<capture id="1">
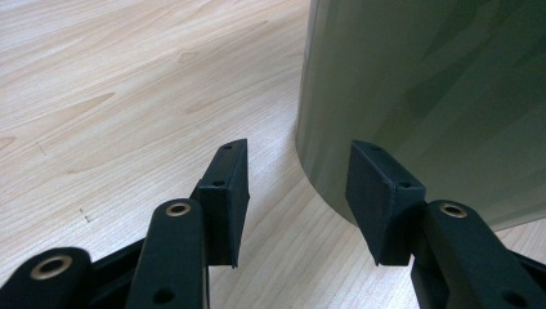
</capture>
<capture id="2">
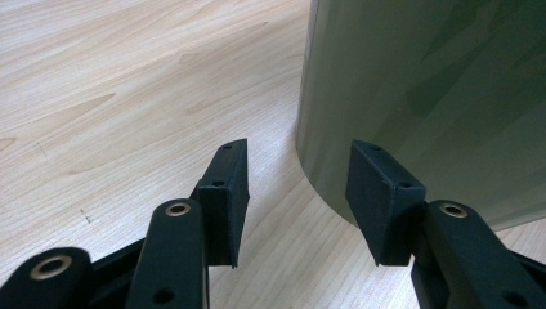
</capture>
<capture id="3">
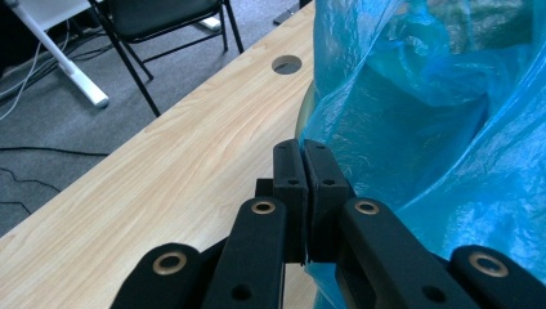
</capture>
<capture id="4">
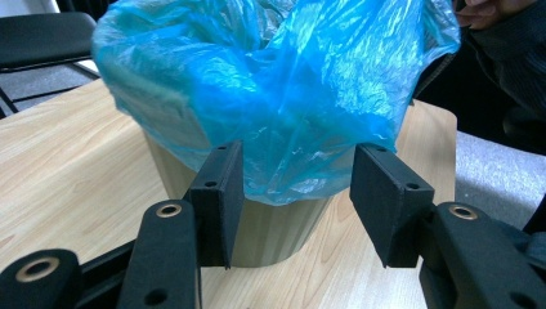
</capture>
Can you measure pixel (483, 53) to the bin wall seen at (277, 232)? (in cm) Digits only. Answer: 33.6
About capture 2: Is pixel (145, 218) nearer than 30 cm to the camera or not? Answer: yes
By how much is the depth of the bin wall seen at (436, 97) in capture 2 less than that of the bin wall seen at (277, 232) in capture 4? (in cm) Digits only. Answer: 12.6
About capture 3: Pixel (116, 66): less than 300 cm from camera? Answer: yes
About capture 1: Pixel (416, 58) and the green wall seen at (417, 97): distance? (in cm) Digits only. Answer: 1.5
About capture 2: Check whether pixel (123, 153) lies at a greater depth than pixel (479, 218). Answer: yes
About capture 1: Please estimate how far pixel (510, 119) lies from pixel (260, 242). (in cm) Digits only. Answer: 13.6
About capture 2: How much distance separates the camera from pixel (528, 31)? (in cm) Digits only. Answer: 7.5
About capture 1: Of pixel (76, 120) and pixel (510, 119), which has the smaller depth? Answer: pixel (510, 119)
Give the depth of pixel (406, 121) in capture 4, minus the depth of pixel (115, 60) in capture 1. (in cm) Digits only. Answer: 25.5
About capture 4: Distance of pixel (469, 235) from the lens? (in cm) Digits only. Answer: 6.0
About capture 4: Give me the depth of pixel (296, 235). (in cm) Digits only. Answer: 24.5
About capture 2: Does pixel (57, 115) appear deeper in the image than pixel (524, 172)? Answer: yes
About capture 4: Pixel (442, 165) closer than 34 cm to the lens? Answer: no
